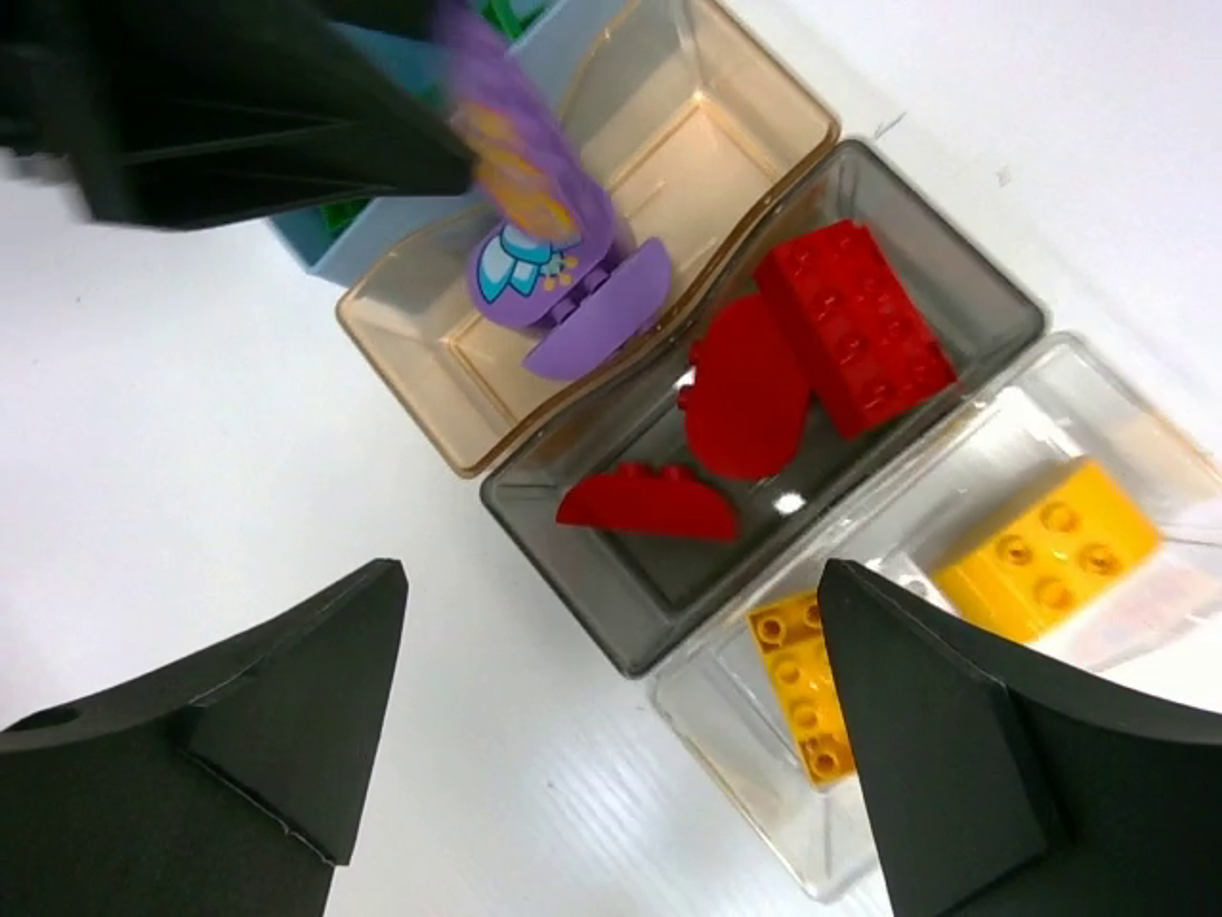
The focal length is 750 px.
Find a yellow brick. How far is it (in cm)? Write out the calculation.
Position in the image: (1045, 558)
Edges: (1015, 512), (1081, 605)
Size in pixels = √((1081 − 1015)² + (605 − 512)²) = 114 px
True size ≈ 3.3 cm
Depth = focal length × true size ÷ size in pixels = 750 × 3.3 ÷ 114 = 21.7 cm
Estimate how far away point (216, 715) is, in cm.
7.9
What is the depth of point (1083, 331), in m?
0.259
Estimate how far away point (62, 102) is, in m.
0.131
